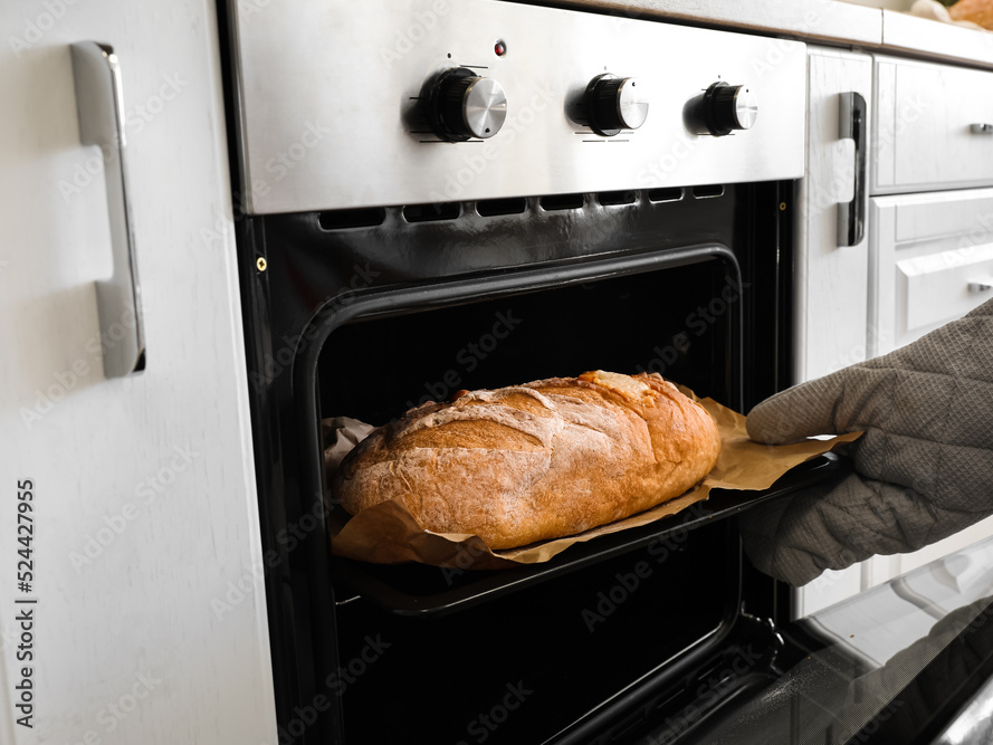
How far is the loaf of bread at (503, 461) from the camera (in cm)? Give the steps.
Edges: (334, 492), (720, 434)
Physical size ~ 34.6 cm
Size in pixels = sqrt((720 - 334)**2 + (492 - 434)**2) = 390 px
Focal length ~ 900 px
Depth = focal length * physical size / size in pixels = 900 * 34.6 / 390 = 79.8 cm
